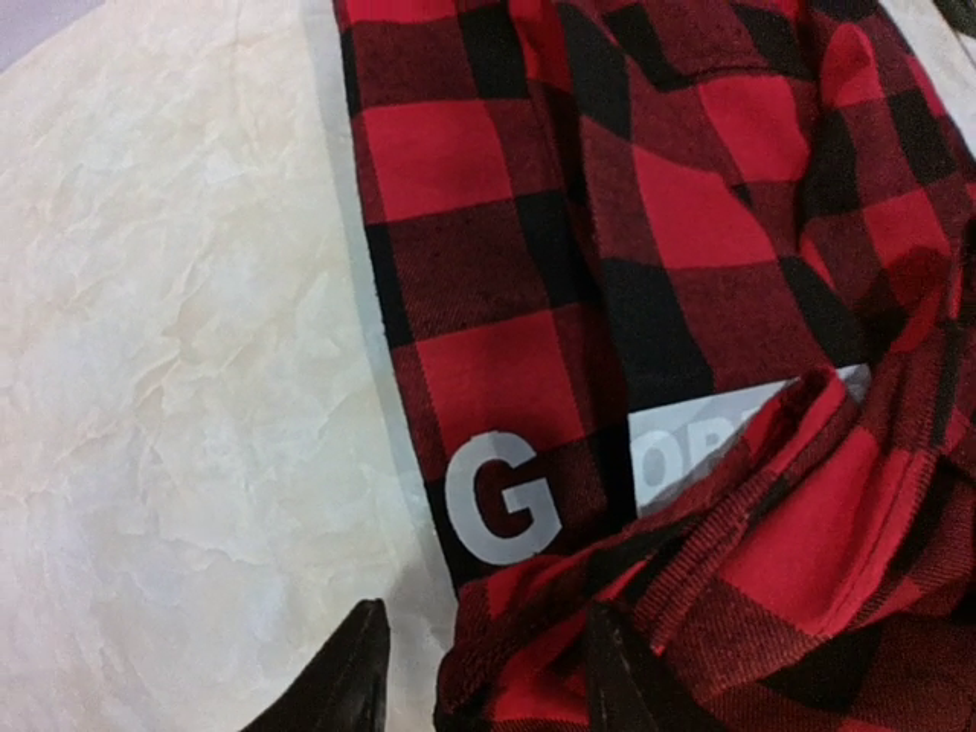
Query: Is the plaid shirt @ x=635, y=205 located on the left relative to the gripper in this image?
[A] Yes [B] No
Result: [B] No
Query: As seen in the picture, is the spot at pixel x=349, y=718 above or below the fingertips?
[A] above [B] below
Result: [B] below
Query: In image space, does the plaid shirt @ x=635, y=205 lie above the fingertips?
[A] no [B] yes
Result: [B] yes
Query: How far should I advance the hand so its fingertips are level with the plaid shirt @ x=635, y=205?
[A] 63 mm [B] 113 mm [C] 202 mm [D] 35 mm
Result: [A] 63 mm
